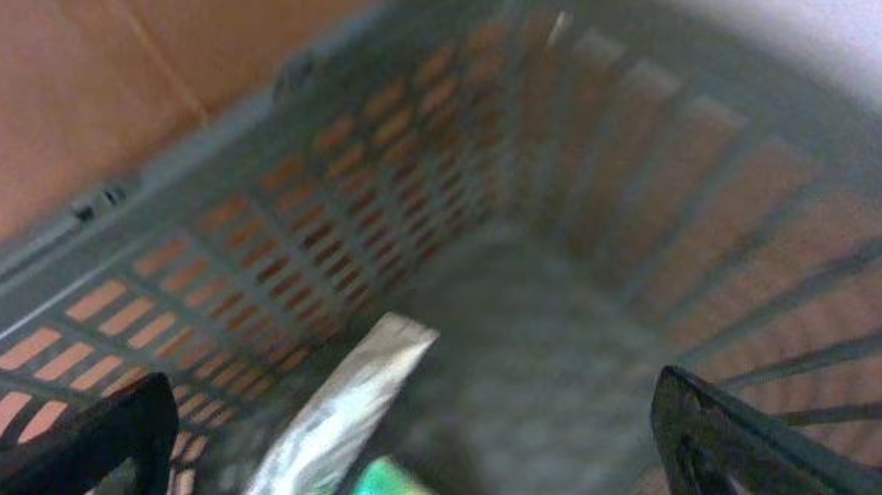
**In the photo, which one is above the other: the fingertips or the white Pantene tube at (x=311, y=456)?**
the fingertips

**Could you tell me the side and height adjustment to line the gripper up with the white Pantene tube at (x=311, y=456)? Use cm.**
left: 7.4 centimeters / down: 22.3 centimeters

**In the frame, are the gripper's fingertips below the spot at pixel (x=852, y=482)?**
no

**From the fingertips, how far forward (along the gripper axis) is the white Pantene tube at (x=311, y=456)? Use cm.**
about 16.4 centimeters

